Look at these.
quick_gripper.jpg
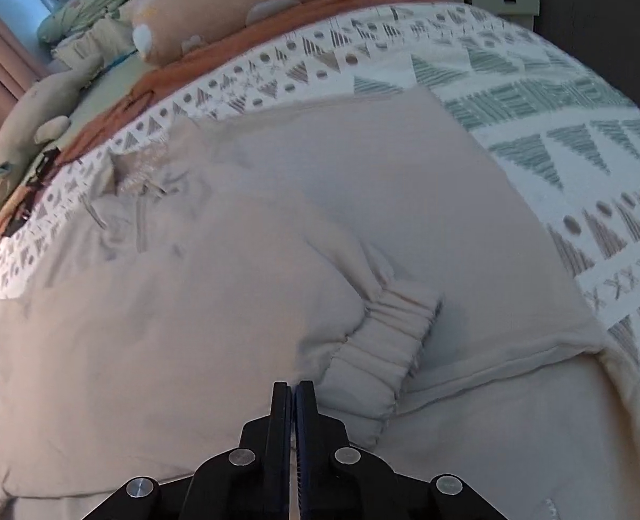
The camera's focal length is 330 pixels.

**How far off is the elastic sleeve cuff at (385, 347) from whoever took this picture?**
155 mm

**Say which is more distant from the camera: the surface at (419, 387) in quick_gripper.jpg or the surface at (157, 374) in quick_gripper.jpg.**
The surface at (157, 374) in quick_gripper.jpg

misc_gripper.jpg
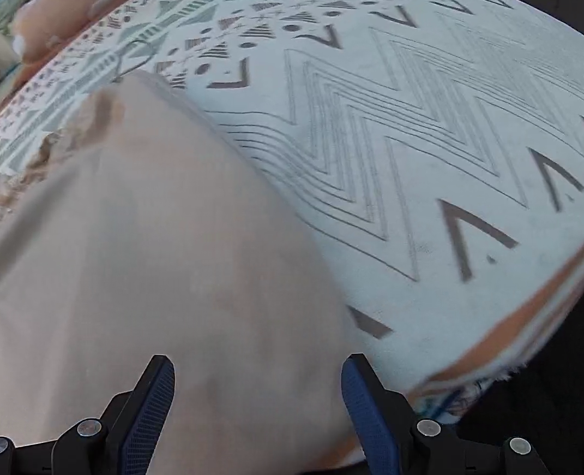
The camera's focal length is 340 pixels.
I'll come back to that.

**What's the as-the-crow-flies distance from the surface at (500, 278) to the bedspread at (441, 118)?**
101 mm

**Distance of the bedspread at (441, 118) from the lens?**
183 mm

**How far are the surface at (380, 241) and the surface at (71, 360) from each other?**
173 mm

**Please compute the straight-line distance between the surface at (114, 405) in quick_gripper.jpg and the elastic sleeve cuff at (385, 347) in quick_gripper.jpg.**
213 mm

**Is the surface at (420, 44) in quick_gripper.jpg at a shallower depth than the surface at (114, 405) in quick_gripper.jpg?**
No

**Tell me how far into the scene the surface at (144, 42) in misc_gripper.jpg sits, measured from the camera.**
397 mm

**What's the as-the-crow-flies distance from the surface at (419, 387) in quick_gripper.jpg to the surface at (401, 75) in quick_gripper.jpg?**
341 mm

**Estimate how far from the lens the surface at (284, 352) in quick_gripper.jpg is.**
182 mm

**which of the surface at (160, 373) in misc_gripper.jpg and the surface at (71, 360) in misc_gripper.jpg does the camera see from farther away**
The surface at (71, 360) in misc_gripper.jpg

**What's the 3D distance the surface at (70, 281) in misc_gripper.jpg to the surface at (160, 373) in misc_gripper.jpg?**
118 mm

